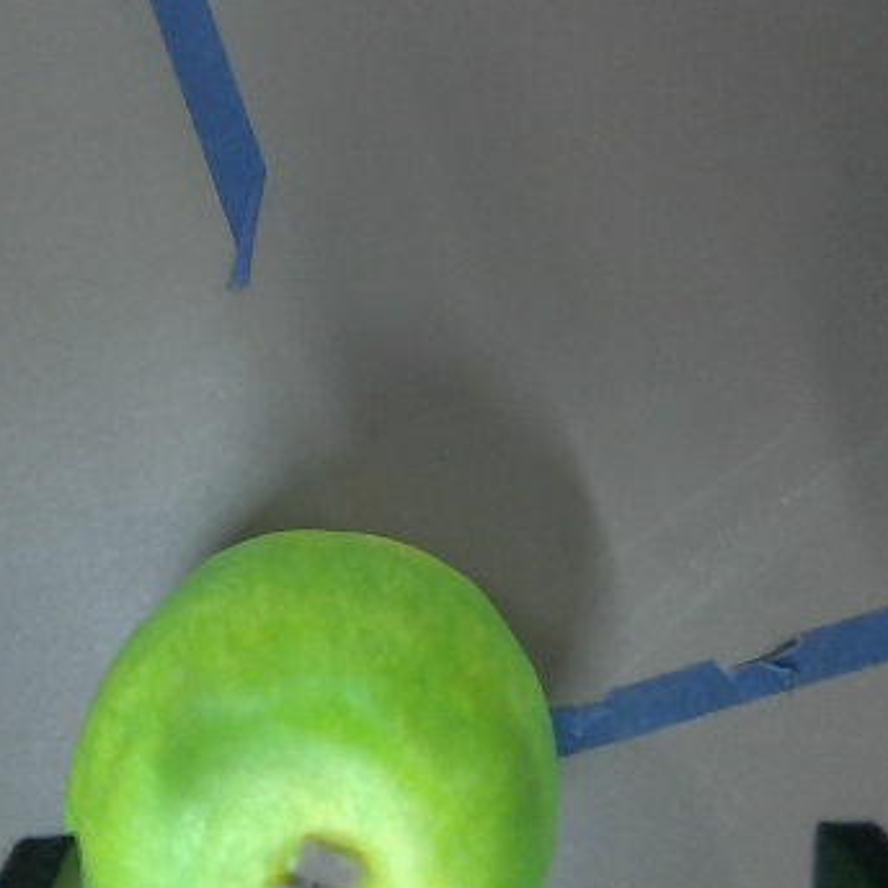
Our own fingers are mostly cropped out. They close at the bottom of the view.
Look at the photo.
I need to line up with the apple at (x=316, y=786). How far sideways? Left by 1.7 cm
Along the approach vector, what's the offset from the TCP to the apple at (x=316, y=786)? About 0.5 cm
